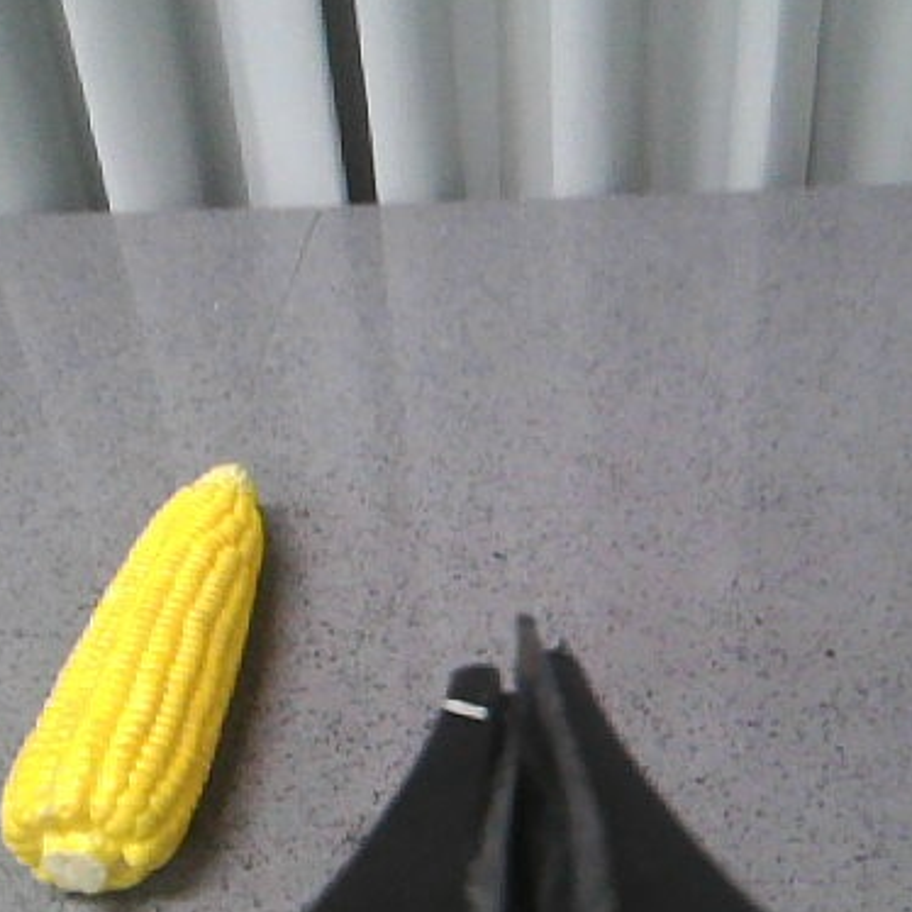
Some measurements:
tcp to the corn at <103, 788> along the approach axis, how far
0.17 meters
If I want the fingers aimed exactly at the corn at <103, 788>, how do I shift them without going forward?
left: 0.11 meters, down: 0.13 meters
